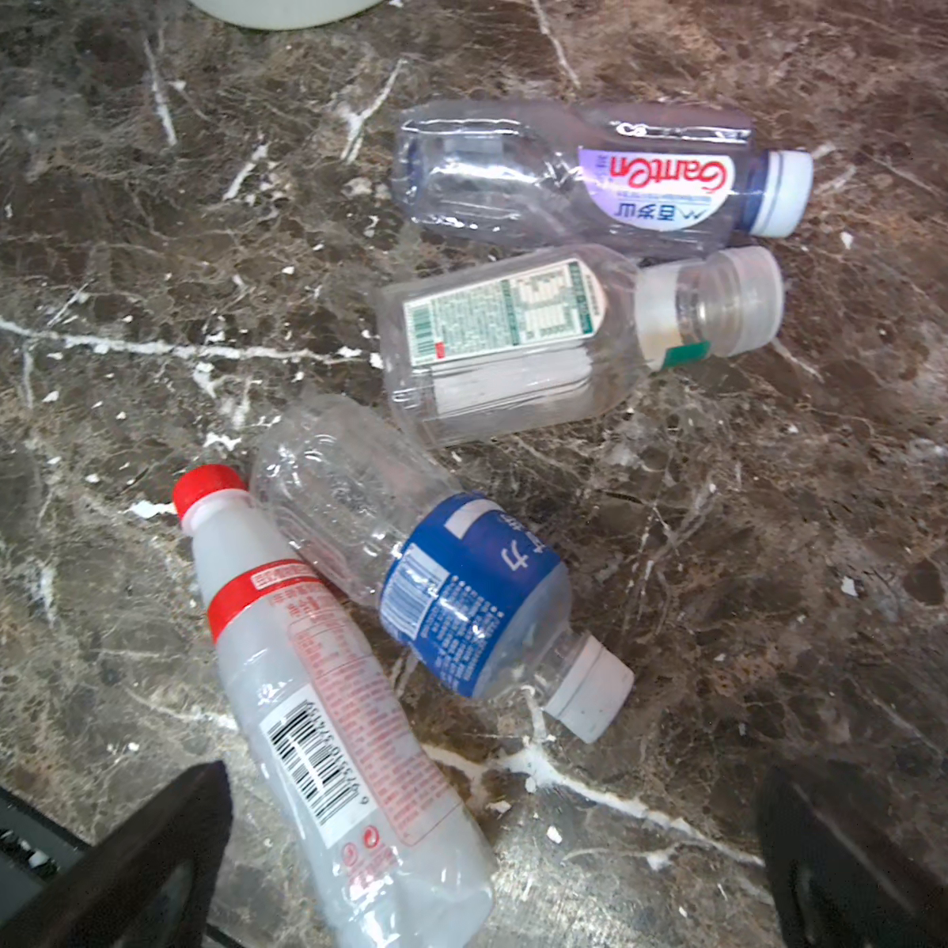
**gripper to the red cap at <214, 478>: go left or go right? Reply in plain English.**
The red cap at <214, 478> is positioned to the gripper's left.

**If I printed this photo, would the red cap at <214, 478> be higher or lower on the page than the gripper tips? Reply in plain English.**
In the photo, the red cap at <214, 478> appears higher than the gripper tips.

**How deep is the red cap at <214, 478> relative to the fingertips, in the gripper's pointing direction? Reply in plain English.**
Along the gripper's pointing direction, the red cap at <214, 478> lies ahead of the fingertips by 6in.

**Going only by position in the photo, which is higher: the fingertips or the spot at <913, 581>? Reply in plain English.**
In the photo, the spot at <913, 581> appears higher than the fingertips.

